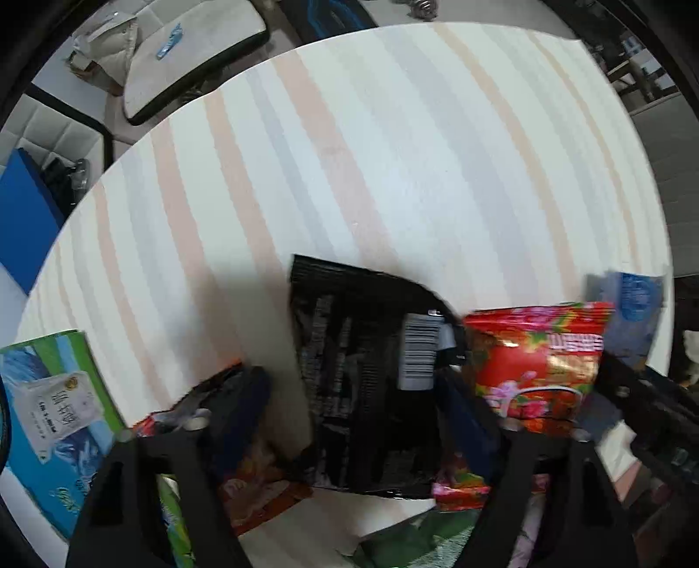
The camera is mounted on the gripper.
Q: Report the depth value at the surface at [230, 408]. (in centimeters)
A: The depth is 7.5 cm.
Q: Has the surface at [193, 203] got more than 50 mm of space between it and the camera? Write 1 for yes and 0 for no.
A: 1
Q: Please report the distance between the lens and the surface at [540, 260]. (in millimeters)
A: Its depth is about 105 mm.
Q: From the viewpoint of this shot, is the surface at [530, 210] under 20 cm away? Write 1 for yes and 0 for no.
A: 1
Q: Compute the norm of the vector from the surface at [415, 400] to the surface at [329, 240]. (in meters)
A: Roughly 0.072 m in a straight line.
